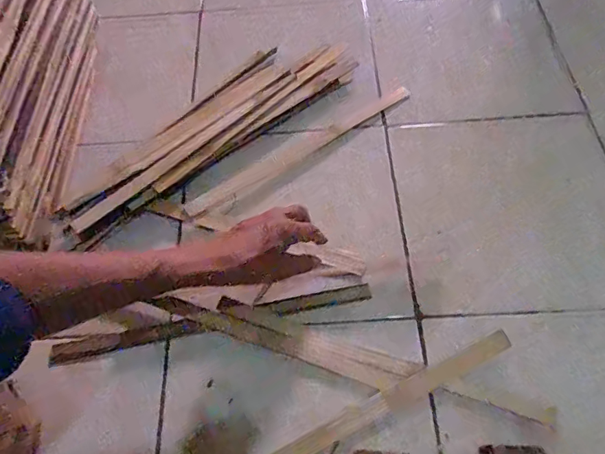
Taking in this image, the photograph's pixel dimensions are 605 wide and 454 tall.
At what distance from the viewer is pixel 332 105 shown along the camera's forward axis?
700 mm

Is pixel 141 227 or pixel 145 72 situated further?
pixel 145 72

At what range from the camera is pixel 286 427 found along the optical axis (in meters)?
0.507

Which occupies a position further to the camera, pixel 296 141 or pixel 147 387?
pixel 296 141

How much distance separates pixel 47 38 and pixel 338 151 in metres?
0.406

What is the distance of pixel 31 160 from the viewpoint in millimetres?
546

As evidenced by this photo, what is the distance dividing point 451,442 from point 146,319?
1.199 ft

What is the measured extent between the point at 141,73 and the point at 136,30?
0.093m

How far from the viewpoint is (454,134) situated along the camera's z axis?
0.680 m

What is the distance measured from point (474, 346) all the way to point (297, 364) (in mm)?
202

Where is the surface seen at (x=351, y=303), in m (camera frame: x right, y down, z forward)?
(0.059, 0.093, 0.563)

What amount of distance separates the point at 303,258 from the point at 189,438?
23.9cm

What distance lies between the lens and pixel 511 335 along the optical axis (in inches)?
20.88

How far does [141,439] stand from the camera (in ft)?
1.665

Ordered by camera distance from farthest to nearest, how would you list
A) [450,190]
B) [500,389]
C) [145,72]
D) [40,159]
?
[145,72] > [450,190] > [40,159] > [500,389]

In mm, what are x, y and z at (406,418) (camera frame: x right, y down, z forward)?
(109, 202, 491)

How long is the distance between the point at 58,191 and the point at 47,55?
174 millimetres

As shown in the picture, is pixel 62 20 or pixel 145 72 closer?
pixel 62 20

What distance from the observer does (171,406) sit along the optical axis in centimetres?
52.5

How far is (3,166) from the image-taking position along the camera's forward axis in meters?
0.497

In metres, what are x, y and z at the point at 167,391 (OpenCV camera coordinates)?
(-0.154, 0.188, 0.531)

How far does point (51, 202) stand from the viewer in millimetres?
607

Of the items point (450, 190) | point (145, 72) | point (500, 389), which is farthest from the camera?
point (145, 72)
